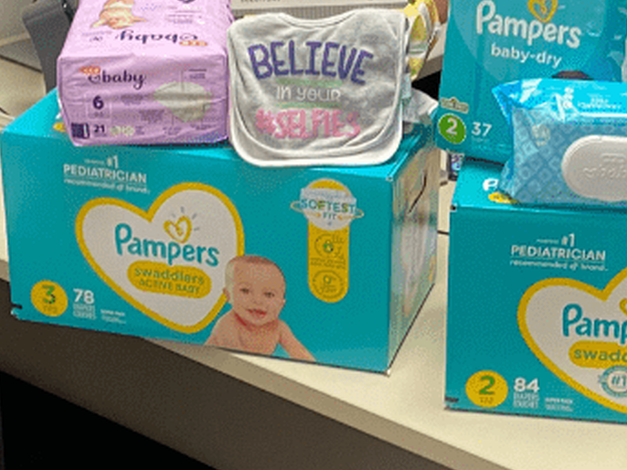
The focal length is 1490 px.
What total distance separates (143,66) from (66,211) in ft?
0.70

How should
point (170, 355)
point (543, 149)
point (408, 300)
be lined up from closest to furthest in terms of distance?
point (543, 149), point (408, 300), point (170, 355)

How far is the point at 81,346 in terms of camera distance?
2.31 metres

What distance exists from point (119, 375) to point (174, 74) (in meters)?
0.78

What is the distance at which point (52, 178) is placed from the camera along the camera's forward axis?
170cm

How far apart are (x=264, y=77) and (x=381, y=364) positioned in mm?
354

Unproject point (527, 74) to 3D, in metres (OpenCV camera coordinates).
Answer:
(0.24, -0.18, 1.64)

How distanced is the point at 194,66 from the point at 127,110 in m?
0.09

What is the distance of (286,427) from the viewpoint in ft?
6.89

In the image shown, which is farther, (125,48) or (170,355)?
(170,355)

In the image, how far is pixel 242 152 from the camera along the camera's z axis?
1.61 m

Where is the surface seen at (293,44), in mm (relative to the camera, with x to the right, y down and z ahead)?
(-21, -201, 1586)

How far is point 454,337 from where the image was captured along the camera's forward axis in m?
1.58

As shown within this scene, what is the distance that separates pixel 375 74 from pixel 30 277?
491mm

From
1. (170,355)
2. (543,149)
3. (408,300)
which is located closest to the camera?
(543,149)

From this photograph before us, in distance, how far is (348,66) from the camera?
5.18 feet

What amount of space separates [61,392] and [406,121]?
3.16 feet

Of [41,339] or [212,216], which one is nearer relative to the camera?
[212,216]

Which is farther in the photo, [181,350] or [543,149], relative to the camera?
[181,350]

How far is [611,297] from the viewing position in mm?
1522

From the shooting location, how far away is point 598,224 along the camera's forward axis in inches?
58.8

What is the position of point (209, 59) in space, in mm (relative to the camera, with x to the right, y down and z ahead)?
(-110, -186, 1593)

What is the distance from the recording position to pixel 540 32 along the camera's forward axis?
1612 millimetres
